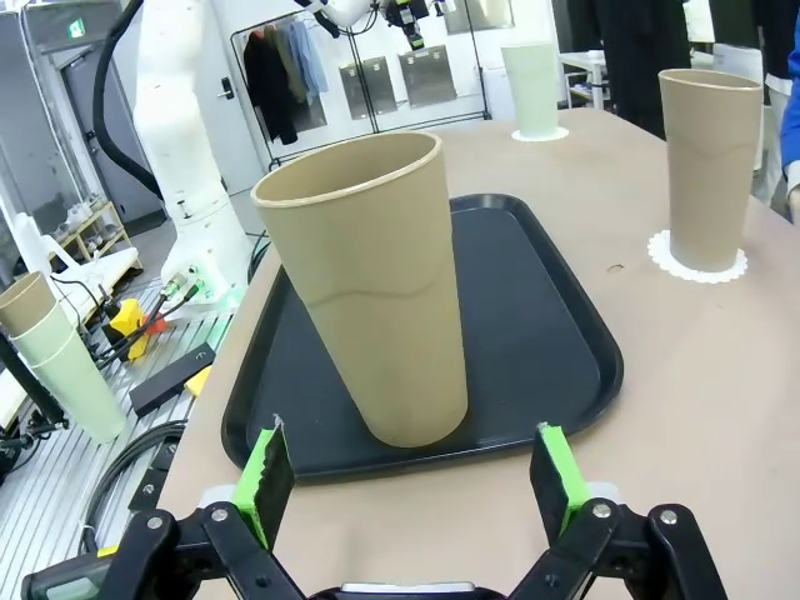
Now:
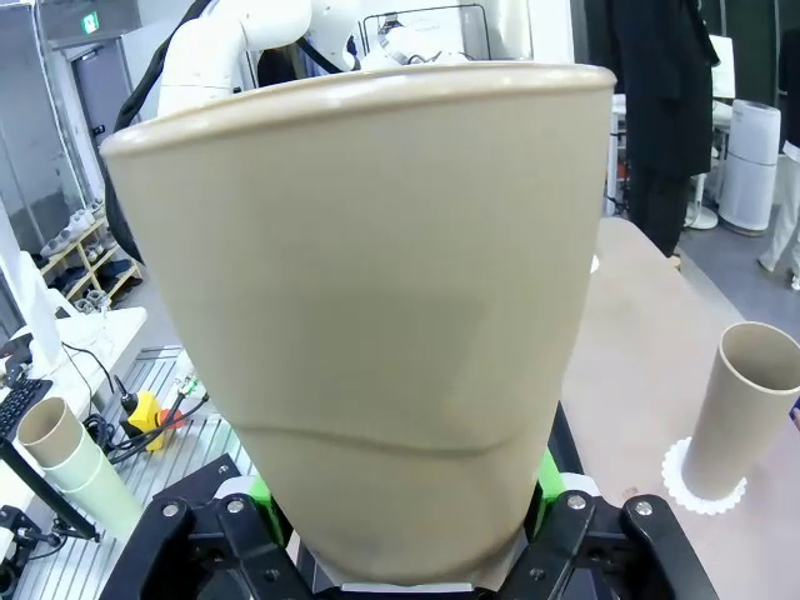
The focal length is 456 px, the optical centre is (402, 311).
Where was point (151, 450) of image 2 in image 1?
[133, 358]
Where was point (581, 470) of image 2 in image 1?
[555, 249]
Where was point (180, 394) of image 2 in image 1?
[162, 296]
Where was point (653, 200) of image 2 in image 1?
hidden
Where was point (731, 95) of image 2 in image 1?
[711, 40]
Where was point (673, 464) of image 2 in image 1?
[659, 246]
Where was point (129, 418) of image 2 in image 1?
[111, 321]
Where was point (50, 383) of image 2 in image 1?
hidden
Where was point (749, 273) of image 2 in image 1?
hidden
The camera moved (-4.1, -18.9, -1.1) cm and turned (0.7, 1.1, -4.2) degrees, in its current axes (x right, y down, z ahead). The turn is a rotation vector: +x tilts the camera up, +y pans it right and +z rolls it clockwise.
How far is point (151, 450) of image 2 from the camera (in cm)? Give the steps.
In image 1: (133, 358)
Lens distortion: too large to triangulate
Estimated depth ≈ 69.0 cm
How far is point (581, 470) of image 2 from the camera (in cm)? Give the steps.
In image 1: (555, 249)
Lens distortion: too large to triangulate
Estimated depth ≈ 38.9 cm
